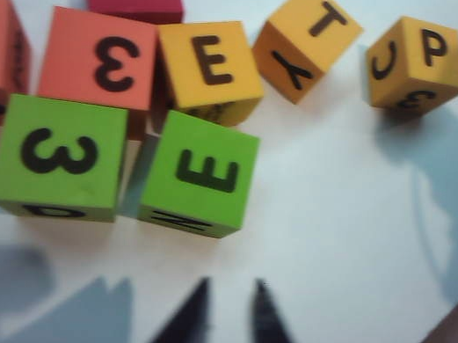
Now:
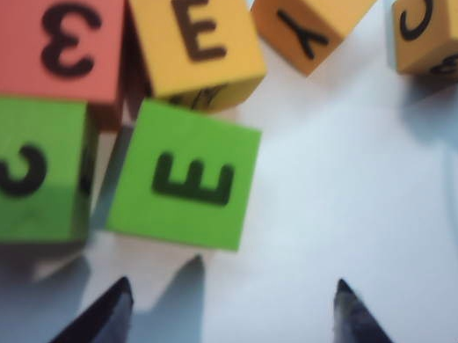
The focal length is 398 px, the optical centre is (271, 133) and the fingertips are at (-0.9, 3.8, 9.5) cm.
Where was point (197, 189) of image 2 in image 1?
[210, 178]
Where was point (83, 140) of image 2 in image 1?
[124, 136]
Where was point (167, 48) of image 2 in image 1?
[188, 73]
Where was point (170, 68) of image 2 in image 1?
[190, 87]
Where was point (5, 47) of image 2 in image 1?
[67, 66]
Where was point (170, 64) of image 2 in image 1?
[189, 85]
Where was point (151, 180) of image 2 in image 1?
[175, 169]
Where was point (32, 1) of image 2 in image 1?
[87, 35]
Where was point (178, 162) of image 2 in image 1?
[196, 157]
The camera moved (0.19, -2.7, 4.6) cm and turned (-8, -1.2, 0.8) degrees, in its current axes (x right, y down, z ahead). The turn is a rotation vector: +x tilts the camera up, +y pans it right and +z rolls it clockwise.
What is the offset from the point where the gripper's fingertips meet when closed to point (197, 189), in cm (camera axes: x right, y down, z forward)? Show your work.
Match in image 1: (210, 178)
Lens distortion: small
With the camera's turn undone = (210, 178) rotated by (8, 1.2, -0.8) degrees = (219, 123)
Disparity in y = 123 - 189 = -66 px
Pixels from centre = 123 - 133 = -10 px
Depth = (focal length * move down - pixels from centre * move ahead) / disparity = (398 * (-2.7) - (-10) * 4.6) / (-66) = (-1074.6 - (-46)) / (-66) = -1028.6 / (-66) = 15.6 cm
Right of the camera = (x - centre x) * depth / focal length = (197 - 271) * 15.6 / 398 = -2.9 cm
Down from the camera = (y - centre y) * depth / focal length = (189 - 133) * 15.6 / 398 = 2.2 cm
Offset = (right, down, depth) - fingertips = (-2.9, 2.2, 15.6) - (-0.9, 3.8, 9.5) = (-2.0, -1.6, 6.1) cm
Between the fingers? no
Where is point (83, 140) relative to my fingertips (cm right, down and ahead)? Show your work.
Match in image 1: (124, 136)
Lens distortion: small
With the camera's turn undone = (124, 136) rotated by (8, 1.2, -0.8) degrees = (132, 82)
Disparity in y = 82 - 140 = -58 px
Pixels from centre = 82 - 133 = -51 px
Depth = (focal length * move down - pixels from centre * move ahead) / disparity = (398 * (-2.7) - (-51) * 4.6) / (-58) = (-1074.6 - (-234.6)) / (-58) = -840 / (-58) = 14.5 cm
Right of the camera = (x - centre x) * depth / focal length = (83 - 271) * 14.5 / 398 = -6.8 cm
Down from the camera = (y - centre y) * depth / focal length = (140 - 133) * 14.5 / 398 = 0.3 cm
Offset = (right, down, depth) - fingertips = (-6.8, 0.3, 14.5) - (-0.9, 3.8, 9.5) = (-5.9, -3.5, 5.0) cm
Between the fingers? no
